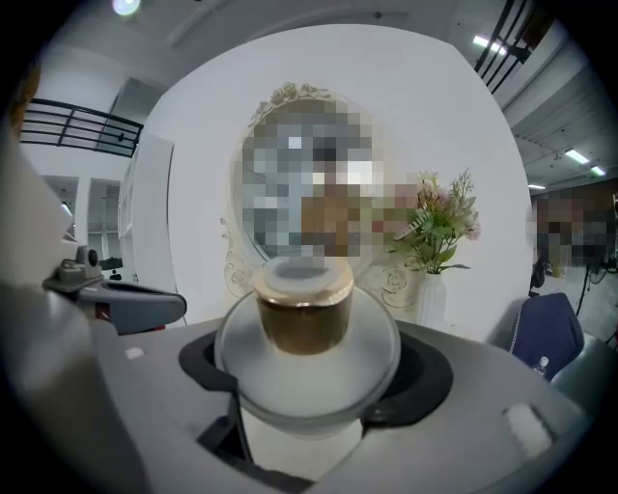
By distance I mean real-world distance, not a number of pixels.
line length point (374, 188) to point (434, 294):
27 cm
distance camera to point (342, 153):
36 cm
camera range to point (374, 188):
33 cm
